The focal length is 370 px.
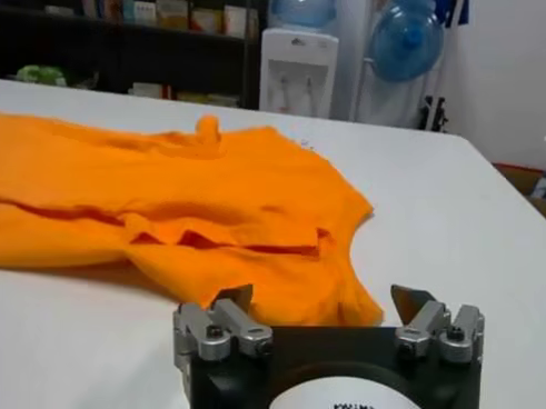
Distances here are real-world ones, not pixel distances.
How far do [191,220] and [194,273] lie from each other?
0.274 ft

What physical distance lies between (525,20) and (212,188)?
6.064 ft

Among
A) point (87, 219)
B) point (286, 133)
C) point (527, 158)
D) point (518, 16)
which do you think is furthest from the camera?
point (527, 158)

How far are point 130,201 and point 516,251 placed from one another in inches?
14.15

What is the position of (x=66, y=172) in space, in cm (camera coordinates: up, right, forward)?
(3.3, -21.6, 40.5)

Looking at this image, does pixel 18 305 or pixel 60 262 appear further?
pixel 60 262

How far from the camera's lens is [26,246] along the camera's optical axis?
286 mm

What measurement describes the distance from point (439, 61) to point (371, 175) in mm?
1167

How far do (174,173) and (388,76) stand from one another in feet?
4.207

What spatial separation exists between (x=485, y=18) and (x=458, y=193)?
159.1 cm

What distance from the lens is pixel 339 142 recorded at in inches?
22.16

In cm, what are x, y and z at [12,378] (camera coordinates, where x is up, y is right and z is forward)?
(-9.0, -13.3, 20.0)

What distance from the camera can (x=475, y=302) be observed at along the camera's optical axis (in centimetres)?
25.8

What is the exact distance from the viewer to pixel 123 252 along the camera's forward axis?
10.61 inches

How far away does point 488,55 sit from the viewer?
163.6 centimetres

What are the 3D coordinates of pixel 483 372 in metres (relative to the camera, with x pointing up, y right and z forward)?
(-0.100, 0.124, 0.205)

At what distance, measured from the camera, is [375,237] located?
331 mm

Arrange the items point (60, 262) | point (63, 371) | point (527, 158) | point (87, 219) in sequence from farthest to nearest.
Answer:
1. point (527, 158)
2. point (87, 219)
3. point (60, 262)
4. point (63, 371)

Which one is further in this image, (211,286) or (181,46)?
(181,46)

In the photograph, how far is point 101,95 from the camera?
2.344 feet

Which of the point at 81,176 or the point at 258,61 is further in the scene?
the point at 258,61

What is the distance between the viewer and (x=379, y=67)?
1.439m

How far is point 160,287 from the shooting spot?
263 mm
